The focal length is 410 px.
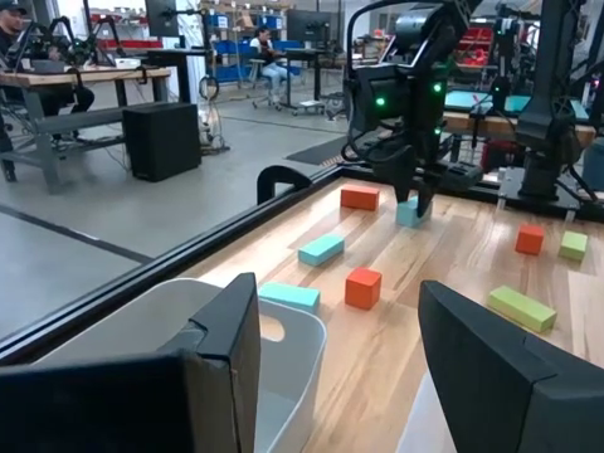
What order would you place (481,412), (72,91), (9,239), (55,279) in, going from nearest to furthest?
(481,412)
(55,279)
(9,239)
(72,91)

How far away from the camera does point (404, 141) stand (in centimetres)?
53.3

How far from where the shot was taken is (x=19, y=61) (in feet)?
9.99

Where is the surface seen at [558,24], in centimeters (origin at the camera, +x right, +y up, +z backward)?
(35.7, 28.2, -54.0)

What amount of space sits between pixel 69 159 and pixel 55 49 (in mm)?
1043

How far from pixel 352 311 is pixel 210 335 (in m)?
0.36

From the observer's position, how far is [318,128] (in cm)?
493.6

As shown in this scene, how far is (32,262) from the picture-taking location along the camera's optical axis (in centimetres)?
221.8

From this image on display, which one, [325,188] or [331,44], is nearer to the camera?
[325,188]

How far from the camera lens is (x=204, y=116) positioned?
12.925 ft

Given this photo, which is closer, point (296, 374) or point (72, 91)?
point (296, 374)

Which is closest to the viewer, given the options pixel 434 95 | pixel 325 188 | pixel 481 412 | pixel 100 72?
pixel 481 412

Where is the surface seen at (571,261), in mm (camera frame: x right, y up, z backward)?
(354, -45, -507)

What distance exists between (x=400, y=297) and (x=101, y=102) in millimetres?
4085

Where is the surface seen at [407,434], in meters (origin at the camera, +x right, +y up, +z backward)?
(0.073, -0.143, -0.274)

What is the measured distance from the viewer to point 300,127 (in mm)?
5058

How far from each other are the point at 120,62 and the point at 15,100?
820mm

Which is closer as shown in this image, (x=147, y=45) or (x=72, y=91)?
(x=72, y=91)

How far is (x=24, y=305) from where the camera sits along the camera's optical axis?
1879 millimetres

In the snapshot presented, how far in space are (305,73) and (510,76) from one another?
14.434 ft

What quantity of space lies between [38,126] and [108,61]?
818 mm

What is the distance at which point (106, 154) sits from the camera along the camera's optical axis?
13.349 feet

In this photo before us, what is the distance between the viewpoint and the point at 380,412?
299 millimetres
